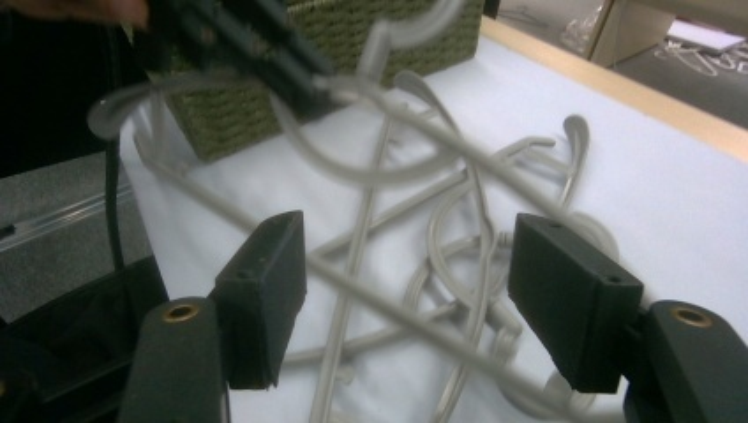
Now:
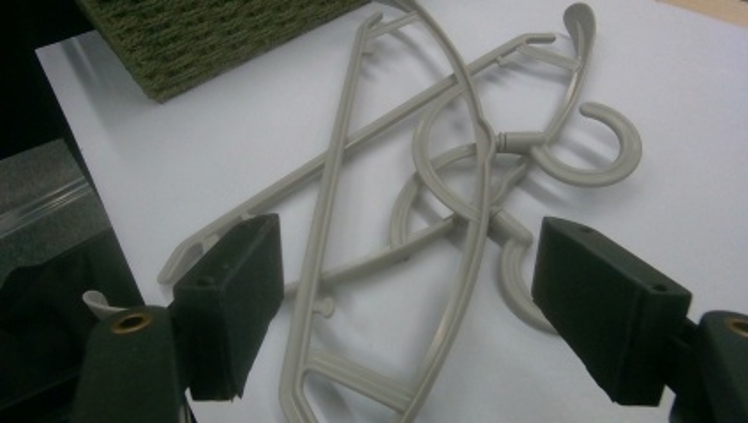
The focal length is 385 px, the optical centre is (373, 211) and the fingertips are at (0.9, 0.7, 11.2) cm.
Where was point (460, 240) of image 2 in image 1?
[462, 324]
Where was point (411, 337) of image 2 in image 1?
[416, 406]
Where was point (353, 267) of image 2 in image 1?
[371, 338]
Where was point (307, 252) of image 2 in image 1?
[333, 322]
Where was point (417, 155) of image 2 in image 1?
[430, 241]
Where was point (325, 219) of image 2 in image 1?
[349, 292]
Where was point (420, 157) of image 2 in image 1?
[432, 243]
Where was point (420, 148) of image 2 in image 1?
[433, 235]
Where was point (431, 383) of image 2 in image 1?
out of view
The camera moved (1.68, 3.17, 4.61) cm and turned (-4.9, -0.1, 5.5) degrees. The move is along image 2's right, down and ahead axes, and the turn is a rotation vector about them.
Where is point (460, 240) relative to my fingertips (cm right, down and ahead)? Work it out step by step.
Same point in image 1: (462, 324)
Lens distortion: small
With the camera's turn undone = (462, 324) rotated by (4.9, 0.1, -5.5) degrees = (470, 280)
Shift in y = 280 − 240 = 40 px
Pixels from centre = 280 − 211 = 69 px
Depth = (focal length × move down − pixels from centre × move ahead) / shift = (385 × 3.17 − 69 × 4.61) / 40 = (1220.45 − 318.09) / 40 = 902.36 / 40 = 22.6 cm
Right of the camera = (x − centre x) × depth / focal length = (460 − 373) × 22.6 / 385 = 5.1 cm
Down from the camera = (y − centre y) × depth / focal length = (240 − 211) × 22.6 / 385 = 1.7 cm
From the fingertips = (right, down, depth) − fingertips = (5.1, 1.7, 22.6) − (0.9, 0.7, 11.2) = (4.2, 1.0, 11.4) cm
Between the fingers? no
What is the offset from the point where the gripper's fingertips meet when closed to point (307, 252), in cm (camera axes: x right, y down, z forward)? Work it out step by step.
Same point in image 1: (333, 322)
Lens distortion: small
With the camera's turn undone = (333, 322) rotated by (4.9, 0.1, -5.5) degrees = (344, 290)
Shift in y = 290 − 252 = 38 px
Pixels from centre = 290 − 211 = 79 px
Depth = (focal length × move down − pixels from centre × move ahead) / shift = (385 × 3.17 − 79 × 4.61) / 38 = (1220.45 − 364.19) / 38 = 856.26 / 38 = 22.5 cm
Right of the camera = (x − centre x) × depth / focal length = (307 − 373) × 22.5 / 385 = -3.9 cm
Down from the camera = (y − centre y) × depth / focal length = (252 − 211) × 22.5 / 385 = 2.4 cm
From the fingertips = (right, down, depth) − fingertips = (-3.9, 2.4, 22.5) − (0.9, 0.7, 11.2) = (-4.8, 1.7, 11.3) cm
Between the fingers? no
